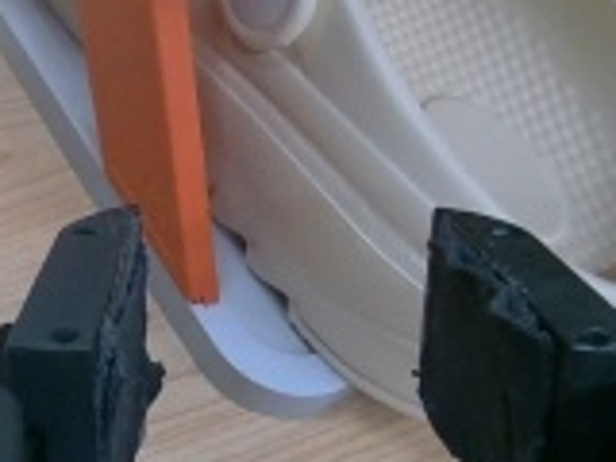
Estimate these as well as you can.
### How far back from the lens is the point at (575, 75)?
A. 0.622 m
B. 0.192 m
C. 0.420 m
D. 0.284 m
B.

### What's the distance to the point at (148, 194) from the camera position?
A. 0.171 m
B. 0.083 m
A.

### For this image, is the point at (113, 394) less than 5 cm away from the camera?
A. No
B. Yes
A.

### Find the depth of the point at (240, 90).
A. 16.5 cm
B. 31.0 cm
A.

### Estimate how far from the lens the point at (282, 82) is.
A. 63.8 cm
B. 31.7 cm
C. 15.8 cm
C.

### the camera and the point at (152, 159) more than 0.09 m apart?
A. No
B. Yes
B.

